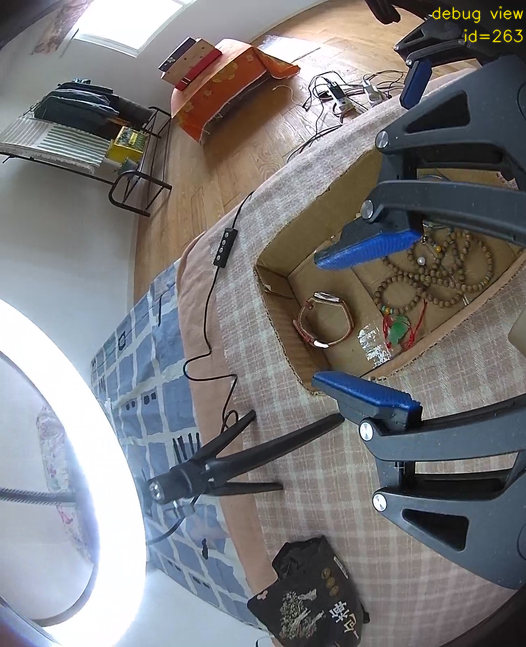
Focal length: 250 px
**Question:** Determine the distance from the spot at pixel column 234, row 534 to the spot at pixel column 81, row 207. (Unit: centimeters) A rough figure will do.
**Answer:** 212 cm

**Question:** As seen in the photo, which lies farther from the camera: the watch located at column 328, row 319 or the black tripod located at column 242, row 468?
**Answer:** the watch

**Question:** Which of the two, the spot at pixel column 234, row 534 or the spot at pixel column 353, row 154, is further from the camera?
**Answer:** the spot at pixel column 234, row 534

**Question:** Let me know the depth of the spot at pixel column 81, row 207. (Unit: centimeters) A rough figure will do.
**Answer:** 142 cm

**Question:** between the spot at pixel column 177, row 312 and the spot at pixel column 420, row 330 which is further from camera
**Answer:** the spot at pixel column 177, row 312

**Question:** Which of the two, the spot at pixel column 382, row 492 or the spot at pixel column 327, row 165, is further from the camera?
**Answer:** the spot at pixel column 327, row 165

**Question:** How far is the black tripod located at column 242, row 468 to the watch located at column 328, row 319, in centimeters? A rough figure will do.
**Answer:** 18 cm

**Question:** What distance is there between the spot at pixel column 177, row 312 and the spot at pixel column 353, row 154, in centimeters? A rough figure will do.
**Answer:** 45 cm

